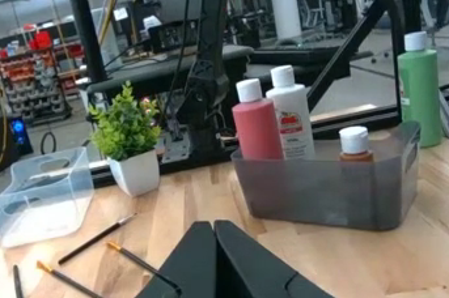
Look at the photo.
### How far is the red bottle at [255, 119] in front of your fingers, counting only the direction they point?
~15.5 inches

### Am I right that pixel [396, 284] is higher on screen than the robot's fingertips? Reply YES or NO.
NO

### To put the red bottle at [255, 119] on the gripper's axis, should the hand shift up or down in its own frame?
down

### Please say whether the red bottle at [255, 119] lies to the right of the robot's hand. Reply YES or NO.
YES

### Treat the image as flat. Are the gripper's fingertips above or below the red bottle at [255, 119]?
below

